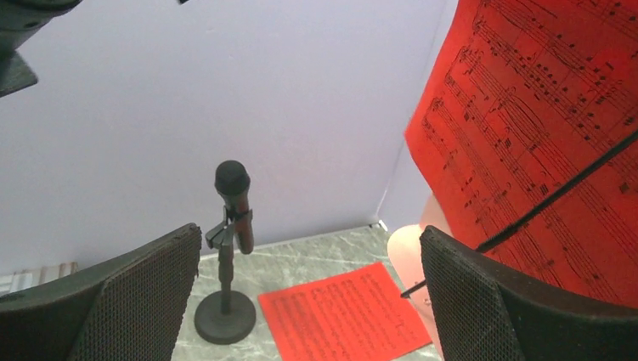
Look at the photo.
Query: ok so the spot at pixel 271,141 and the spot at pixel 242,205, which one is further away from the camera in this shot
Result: The spot at pixel 271,141.
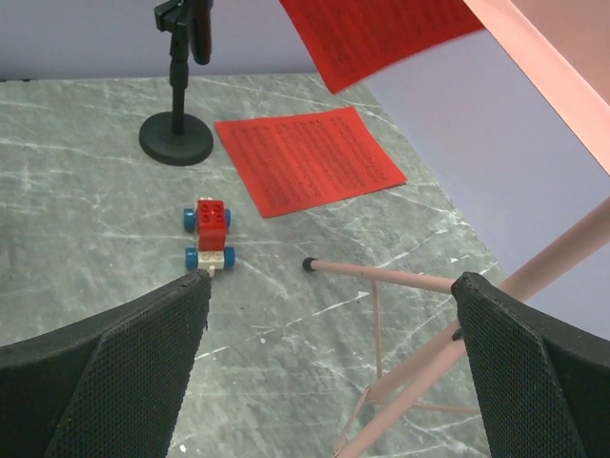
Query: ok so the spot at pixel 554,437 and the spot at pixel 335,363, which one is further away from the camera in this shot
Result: The spot at pixel 335,363.
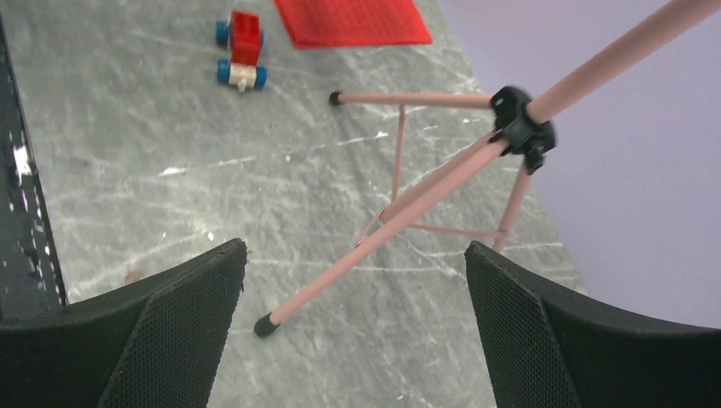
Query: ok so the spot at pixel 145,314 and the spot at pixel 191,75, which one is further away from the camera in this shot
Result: The spot at pixel 191,75.
